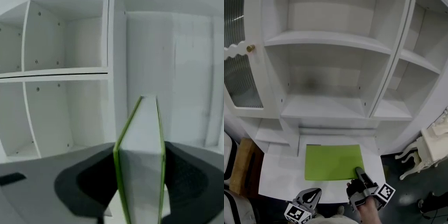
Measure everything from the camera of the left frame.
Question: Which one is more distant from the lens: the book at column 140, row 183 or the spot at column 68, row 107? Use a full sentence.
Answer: Depth comparison of the book at column 140, row 183 and the spot at column 68, row 107: the farther is the spot at column 68, row 107.

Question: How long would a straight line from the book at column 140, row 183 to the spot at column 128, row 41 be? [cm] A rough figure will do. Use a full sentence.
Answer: The book at column 140, row 183 and the spot at column 128, row 41 are 53 centimeters apart.

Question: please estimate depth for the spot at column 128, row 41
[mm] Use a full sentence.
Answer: The estimated depth of the spot at column 128, row 41 from the camera is 471 millimeters.

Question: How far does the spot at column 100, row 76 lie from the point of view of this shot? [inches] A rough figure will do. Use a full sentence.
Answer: Relative to the camera, the spot at column 100, row 76 sits at a depth of 12 inches.

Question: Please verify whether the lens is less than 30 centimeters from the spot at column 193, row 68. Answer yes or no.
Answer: No.

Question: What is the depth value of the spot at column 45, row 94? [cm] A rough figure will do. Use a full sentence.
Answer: In camera coordinates, the spot at column 45, row 94 has a depth of 48 centimeters.

